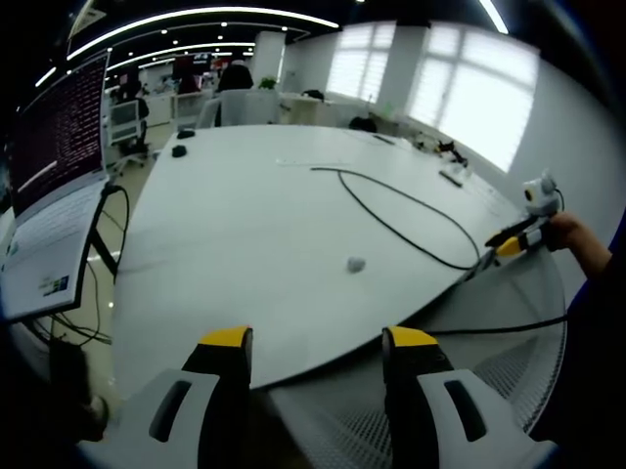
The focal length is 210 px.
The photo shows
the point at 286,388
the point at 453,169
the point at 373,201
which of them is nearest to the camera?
the point at 286,388

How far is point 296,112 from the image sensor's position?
12.175ft

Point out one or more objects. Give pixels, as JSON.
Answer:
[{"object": "small grey cable gland", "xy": [356, 265]}]

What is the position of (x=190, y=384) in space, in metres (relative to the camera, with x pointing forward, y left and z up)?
(0.049, 0.045, -0.053)

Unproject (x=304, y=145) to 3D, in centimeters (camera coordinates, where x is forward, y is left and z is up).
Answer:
(84.9, 5.2, 40.1)

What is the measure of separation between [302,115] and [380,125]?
1793 mm

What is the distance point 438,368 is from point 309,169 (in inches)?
26.21

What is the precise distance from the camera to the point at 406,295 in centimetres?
35.0

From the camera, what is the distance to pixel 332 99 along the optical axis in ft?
11.471

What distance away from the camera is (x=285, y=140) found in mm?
865

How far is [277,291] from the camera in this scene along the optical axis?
1.027 ft

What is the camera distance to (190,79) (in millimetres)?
1629

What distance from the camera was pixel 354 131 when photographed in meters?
1.308

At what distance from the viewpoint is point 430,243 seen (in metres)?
0.488

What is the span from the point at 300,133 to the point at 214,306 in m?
0.972

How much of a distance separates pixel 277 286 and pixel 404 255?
0.934ft

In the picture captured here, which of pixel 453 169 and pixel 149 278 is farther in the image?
pixel 453 169

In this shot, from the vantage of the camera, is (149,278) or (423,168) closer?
(149,278)
